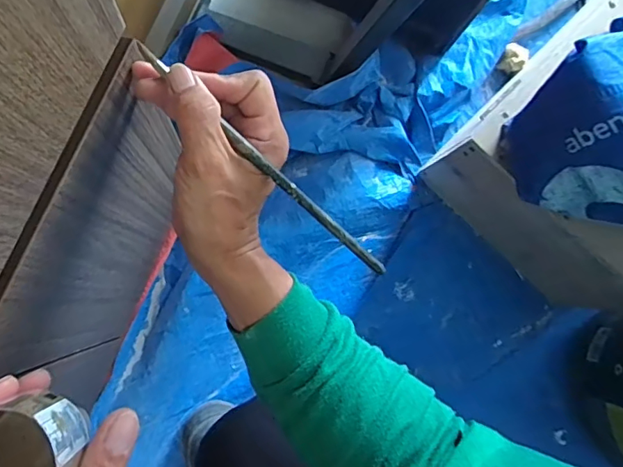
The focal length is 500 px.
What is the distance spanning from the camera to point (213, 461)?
21.57 inches

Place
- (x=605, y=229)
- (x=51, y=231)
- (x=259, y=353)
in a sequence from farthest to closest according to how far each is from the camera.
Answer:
1. (x=605, y=229)
2. (x=259, y=353)
3. (x=51, y=231)

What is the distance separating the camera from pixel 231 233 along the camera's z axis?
12.54 inches

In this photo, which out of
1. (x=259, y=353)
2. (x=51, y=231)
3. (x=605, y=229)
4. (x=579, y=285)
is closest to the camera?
(x=51, y=231)

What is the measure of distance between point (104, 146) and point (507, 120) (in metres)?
0.472

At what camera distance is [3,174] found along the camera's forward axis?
21.7cm

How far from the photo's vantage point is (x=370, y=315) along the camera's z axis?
775 millimetres

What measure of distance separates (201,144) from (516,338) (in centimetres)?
65.9

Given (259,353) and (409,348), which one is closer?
(259,353)

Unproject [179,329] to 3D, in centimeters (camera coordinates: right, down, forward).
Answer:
(-18.4, 13.0, 69.3)

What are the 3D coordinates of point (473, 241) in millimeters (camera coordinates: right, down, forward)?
(237, 7, 806)

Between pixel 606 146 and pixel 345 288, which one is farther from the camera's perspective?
pixel 345 288

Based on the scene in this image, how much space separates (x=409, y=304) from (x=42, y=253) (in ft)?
1.864

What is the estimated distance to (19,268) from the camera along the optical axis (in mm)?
278

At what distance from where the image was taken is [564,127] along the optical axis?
527mm

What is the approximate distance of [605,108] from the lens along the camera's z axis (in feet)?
1.641

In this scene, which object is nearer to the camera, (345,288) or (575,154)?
(575,154)

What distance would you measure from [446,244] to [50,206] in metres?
0.629

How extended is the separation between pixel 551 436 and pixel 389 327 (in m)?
0.258

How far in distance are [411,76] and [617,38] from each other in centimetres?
30.8

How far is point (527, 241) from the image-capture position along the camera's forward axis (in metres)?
0.725

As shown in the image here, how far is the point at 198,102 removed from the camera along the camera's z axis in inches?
11.03

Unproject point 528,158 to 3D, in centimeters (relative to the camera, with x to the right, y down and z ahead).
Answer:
(22.6, -8.4, 56.9)
